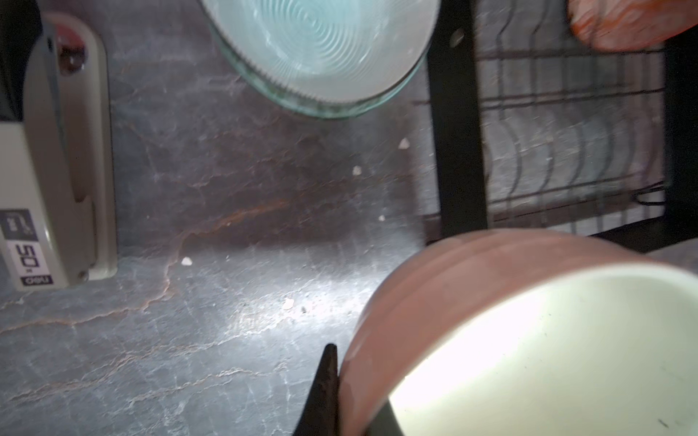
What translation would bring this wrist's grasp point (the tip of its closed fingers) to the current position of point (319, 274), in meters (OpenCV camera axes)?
(-0.021, -0.006, 0.108)

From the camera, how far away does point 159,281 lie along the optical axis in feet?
0.57

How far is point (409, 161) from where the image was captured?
0.21m

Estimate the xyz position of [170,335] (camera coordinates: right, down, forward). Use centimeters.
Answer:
(-12.8, 8.1, 17.9)

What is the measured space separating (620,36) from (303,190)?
12.18 inches

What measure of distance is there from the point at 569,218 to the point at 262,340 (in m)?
0.32

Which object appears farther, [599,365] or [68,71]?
[68,71]

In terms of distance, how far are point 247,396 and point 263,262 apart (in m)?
0.10

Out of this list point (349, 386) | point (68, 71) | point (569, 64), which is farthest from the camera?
point (569, 64)

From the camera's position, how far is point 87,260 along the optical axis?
14.9 centimetres

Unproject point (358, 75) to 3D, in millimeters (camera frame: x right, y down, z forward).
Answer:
(7, -77, 143)

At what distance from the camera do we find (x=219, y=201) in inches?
7.14

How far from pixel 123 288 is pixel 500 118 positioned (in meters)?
0.34

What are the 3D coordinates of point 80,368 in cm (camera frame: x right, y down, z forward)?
(-18.1, 9.7, 16.7)

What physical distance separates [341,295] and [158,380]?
0.473 feet

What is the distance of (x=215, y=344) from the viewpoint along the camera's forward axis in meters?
0.19

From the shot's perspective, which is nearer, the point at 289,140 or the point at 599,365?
the point at 599,365

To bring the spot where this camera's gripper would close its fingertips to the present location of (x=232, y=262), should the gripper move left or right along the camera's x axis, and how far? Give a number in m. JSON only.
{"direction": "left", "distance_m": 0.085}

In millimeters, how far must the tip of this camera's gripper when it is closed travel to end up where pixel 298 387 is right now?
142

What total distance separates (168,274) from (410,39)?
0.21m

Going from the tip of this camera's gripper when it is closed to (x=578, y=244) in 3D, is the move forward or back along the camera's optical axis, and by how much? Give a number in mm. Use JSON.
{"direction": "back", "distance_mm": 32}

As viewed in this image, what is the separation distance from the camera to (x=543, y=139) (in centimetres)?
24.7

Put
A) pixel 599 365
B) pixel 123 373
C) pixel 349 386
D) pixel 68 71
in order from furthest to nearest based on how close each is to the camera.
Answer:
pixel 123 373, pixel 68 71, pixel 599 365, pixel 349 386

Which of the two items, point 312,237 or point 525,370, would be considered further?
point 312,237

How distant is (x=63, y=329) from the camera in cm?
16.3

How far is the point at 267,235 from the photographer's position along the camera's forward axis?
0.19m

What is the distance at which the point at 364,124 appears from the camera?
20.4 centimetres
